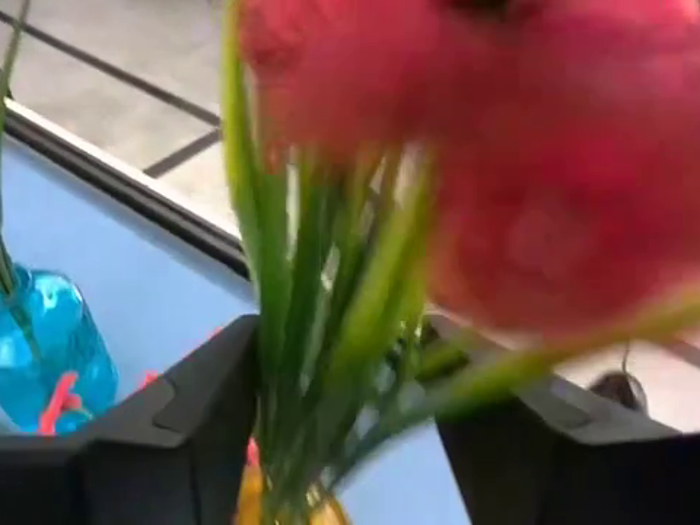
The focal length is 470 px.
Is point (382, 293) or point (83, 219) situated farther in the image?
point (83, 219)

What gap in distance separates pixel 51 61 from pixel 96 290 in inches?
94.30

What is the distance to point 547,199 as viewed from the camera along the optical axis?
69 millimetres

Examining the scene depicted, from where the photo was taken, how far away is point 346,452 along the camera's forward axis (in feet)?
0.315

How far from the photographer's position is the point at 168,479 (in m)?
0.047

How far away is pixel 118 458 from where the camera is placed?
36mm

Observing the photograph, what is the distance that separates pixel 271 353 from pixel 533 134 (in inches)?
2.27

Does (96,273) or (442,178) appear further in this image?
(96,273)

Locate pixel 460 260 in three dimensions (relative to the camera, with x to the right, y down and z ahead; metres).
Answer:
(0.017, 0.000, 0.075)

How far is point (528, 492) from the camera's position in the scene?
71mm

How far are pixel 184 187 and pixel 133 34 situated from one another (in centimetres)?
132.5

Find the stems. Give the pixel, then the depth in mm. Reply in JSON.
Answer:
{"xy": [331, 363], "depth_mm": 88}

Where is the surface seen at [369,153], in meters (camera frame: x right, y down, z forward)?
(0.003, -0.016, 0.071)

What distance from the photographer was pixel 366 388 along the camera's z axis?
0.291ft

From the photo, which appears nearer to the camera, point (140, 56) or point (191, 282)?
point (191, 282)

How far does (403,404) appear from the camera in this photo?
0.091 meters

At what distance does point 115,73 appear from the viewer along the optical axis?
211.5cm

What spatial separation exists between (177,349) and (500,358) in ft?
0.921
